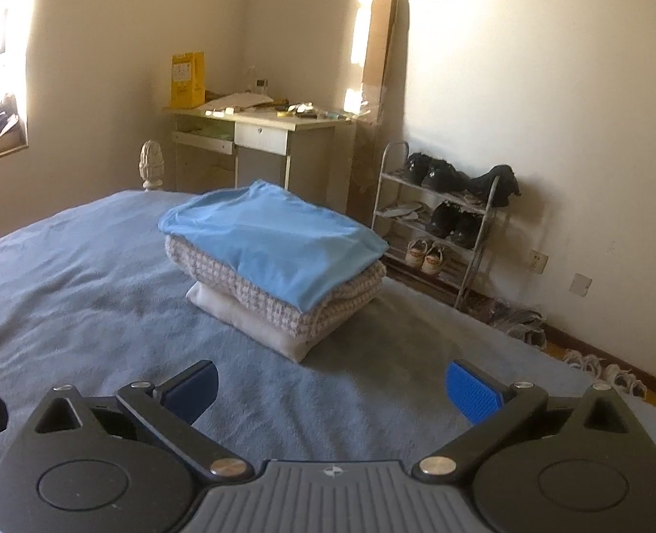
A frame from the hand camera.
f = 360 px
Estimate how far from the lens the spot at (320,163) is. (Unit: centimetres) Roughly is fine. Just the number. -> 146
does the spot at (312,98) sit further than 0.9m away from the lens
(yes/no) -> Yes
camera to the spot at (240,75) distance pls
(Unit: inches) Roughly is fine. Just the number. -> 70
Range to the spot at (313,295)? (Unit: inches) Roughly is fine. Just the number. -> 15
